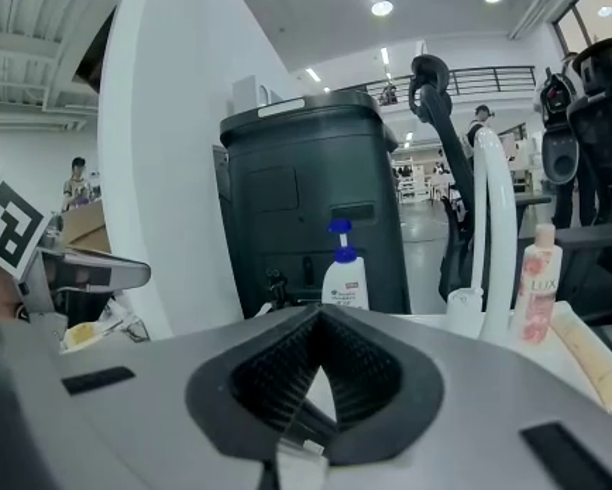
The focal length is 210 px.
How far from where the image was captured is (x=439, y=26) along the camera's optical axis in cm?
284.3

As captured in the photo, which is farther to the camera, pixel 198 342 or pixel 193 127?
pixel 193 127

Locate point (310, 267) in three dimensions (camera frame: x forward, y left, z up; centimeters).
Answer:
(63.8, -1.4, -6.7)

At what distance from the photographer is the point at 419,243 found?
257.3 cm

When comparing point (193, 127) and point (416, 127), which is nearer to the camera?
point (193, 127)

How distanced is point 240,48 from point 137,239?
101.85 inches

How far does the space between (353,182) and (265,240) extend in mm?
316

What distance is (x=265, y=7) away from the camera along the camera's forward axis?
8.853 ft

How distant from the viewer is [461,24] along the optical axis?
8.460 ft

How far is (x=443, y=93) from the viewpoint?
39.9 centimetres

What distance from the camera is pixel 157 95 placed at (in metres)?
0.375

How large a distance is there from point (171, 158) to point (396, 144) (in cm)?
66.2

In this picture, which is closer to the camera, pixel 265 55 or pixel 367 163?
pixel 367 163

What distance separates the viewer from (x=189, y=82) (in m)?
0.448

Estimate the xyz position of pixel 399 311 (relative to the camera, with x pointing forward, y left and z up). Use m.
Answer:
(0.645, -0.293, -0.219)

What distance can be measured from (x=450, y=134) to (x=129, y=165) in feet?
2.387

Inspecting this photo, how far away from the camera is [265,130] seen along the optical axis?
55.2 cm

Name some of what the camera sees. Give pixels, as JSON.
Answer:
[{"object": "pink bottle", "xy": [540, 280]}]
